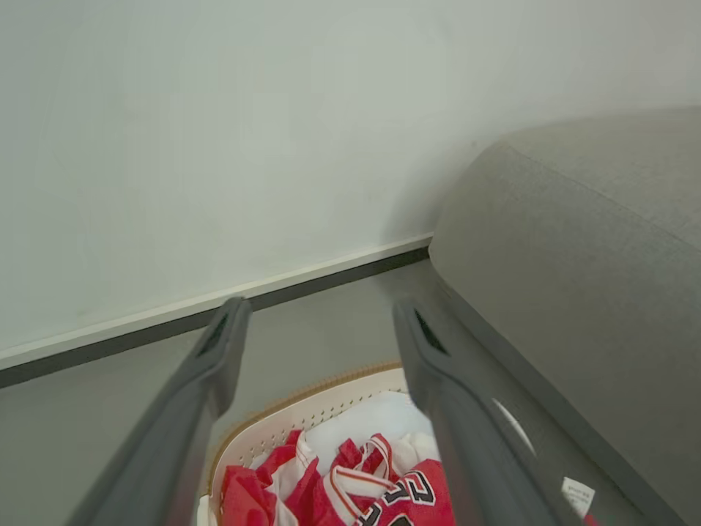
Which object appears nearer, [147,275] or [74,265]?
[74,265]

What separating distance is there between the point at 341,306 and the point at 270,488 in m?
0.369

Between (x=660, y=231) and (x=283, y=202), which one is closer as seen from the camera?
(x=660, y=231)

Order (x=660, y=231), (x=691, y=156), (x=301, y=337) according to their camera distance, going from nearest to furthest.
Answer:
(x=660, y=231), (x=691, y=156), (x=301, y=337)

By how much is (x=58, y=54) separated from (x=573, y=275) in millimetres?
577

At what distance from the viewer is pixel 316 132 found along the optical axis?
0.498m

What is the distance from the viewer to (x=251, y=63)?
40.2 centimetres

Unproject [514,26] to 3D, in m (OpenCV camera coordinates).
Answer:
(0.246, -0.358, 0.566)

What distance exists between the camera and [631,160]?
0.440 metres

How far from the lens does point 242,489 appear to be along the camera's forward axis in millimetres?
291

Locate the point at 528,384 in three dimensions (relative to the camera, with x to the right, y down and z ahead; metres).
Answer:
(0.255, 0.175, 0.529)

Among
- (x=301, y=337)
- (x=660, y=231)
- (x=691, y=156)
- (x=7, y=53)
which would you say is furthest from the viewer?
(x=301, y=337)

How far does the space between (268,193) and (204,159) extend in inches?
4.14

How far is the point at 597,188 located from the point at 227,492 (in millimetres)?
495

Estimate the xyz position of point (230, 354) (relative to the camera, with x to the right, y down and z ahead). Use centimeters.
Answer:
(-2.9, 2.2, 8.2)

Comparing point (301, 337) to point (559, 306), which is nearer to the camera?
point (559, 306)

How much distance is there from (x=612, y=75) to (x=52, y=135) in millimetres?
960

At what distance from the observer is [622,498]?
464 mm

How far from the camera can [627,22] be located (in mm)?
680

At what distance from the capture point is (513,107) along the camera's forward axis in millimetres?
673

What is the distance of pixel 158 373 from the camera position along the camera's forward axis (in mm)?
513

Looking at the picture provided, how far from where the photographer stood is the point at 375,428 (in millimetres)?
420

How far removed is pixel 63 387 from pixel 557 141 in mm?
769
